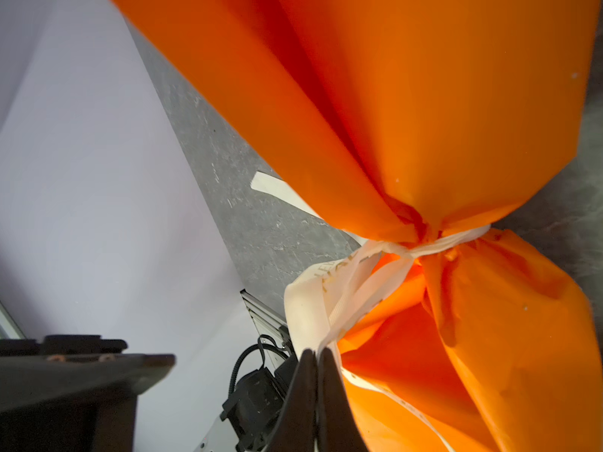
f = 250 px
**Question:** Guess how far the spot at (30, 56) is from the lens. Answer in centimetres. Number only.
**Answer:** 49

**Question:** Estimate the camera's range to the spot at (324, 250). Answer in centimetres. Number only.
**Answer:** 28

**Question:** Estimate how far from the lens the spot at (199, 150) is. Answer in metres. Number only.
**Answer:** 0.48

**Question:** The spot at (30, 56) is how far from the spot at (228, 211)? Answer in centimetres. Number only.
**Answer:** 44

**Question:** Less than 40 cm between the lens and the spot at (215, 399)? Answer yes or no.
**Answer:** No.

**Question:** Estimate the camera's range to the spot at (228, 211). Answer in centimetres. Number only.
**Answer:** 50

